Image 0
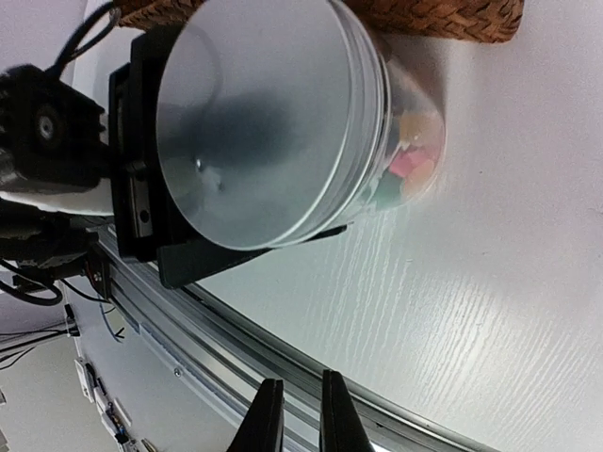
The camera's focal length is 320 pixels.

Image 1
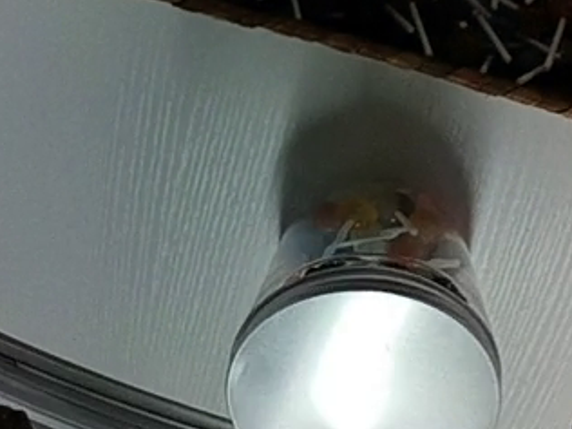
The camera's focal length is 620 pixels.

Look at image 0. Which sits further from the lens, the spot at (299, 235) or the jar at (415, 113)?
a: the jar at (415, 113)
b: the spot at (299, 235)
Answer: a
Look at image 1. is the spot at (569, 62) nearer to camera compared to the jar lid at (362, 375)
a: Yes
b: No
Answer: b
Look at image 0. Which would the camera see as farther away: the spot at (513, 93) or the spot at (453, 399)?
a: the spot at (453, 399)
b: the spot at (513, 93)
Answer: a
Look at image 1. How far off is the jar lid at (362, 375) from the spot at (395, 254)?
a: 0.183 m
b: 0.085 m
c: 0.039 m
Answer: c
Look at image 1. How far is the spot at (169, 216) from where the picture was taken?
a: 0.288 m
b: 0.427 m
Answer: a
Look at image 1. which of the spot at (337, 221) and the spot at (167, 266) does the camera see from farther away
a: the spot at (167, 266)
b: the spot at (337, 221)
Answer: a
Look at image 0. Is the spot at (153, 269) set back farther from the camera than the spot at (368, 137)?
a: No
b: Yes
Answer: b
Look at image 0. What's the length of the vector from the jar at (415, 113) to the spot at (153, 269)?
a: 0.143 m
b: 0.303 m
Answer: b
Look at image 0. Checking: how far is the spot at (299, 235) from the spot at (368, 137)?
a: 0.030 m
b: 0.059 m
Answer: a
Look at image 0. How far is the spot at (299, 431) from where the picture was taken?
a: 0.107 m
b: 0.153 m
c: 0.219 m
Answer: c
